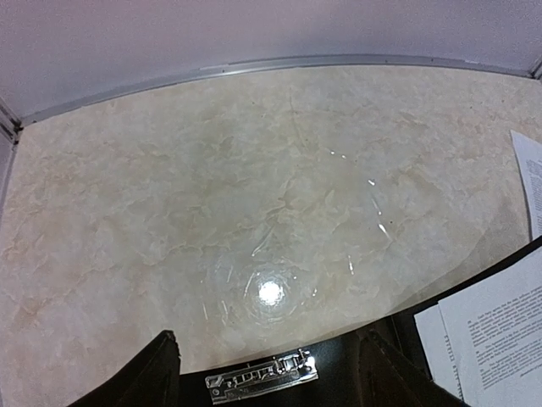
What is the distance between the black folder at (x=334, y=385) and the metal clip at (x=262, y=377), measured point to point? No need to be exact.

65 mm

What is the distance between the surface at (x=127, y=177) and the surface at (x=456, y=301), measured point to point? No need to be exact.

384 mm

What is the distance between the surface at (x=282, y=272) and the surface at (x=306, y=143), measured point to point? No need to be exact.

153 mm

